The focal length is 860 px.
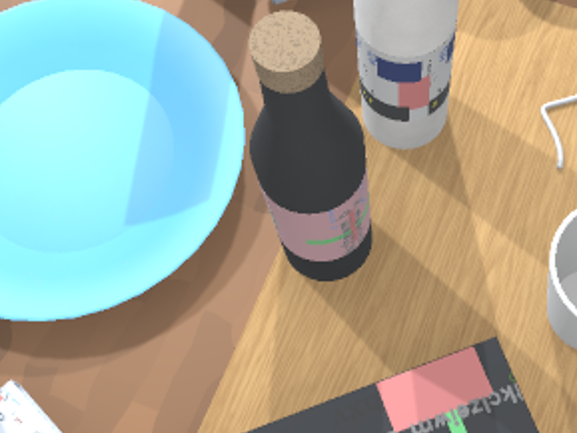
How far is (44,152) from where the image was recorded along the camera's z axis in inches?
24.42

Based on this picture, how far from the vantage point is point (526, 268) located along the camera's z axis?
549 mm

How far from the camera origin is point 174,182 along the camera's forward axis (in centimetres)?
59.7

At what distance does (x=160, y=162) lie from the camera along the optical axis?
607 millimetres

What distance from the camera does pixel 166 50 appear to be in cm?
62.9

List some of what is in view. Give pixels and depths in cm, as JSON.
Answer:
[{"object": "bottle", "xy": [308, 152], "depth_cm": 41.4}]

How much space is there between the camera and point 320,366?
541 mm

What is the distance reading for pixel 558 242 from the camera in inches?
18.21

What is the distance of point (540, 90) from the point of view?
1.961 feet
